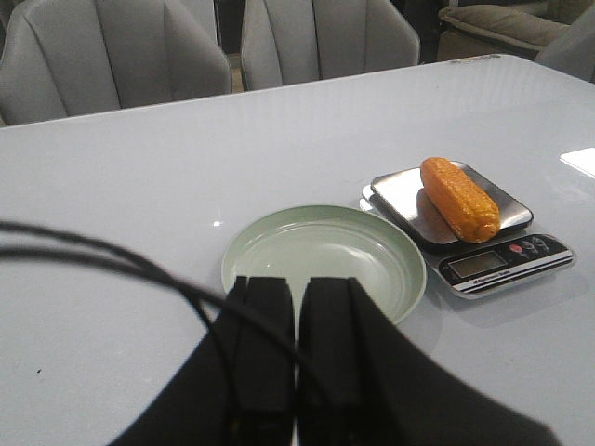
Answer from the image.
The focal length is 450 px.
Question: Find the true width of the corn located at (471, 214).
Answer: I'd estimate 4.7 cm.

Question: How far into the scene is the corn located at (471, 214), counting from the camera?
Answer: Looks like 43.8 cm.

